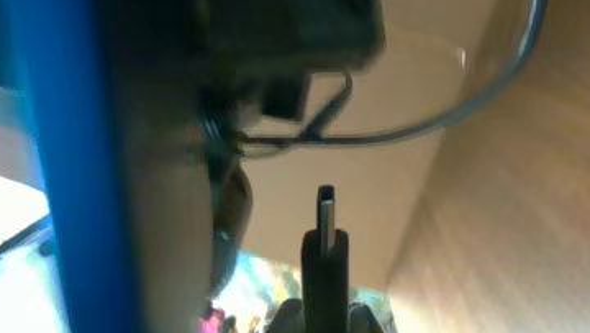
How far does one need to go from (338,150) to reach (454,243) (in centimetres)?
24.6

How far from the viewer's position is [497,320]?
496 mm

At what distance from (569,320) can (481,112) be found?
34.9 centimetres

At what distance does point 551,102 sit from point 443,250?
0.818ft

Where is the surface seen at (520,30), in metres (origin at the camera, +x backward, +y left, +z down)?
(-0.620, -0.275, -0.166)

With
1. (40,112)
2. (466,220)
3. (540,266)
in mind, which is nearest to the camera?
(40,112)

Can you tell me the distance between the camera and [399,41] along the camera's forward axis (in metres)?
0.76

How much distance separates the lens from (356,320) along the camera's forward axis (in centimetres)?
8.2

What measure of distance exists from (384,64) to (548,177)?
1.154 ft

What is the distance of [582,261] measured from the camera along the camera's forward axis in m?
0.40

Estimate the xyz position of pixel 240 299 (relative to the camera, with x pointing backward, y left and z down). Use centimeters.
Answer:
(-269.2, 26.1, 64.8)

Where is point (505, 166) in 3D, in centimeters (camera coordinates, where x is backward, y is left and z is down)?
(-56.7, -23.1, 0.0)

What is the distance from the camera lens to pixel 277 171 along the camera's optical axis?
83.2cm

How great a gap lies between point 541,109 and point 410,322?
0.34 m

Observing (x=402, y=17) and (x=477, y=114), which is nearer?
(x=477, y=114)

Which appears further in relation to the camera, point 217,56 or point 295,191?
point 295,191

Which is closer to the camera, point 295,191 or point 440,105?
point 440,105

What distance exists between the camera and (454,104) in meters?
0.78

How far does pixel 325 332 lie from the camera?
8.0 cm

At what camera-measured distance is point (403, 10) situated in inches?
29.29

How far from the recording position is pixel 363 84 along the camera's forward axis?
78.3 cm

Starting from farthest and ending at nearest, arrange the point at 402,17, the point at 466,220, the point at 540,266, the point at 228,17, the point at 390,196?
1. the point at 390,196
2. the point at 402,17
3. the point at 466,220
4. the point at 540,266
5. the point at 228,17

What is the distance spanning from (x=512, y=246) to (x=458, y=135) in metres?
0.27
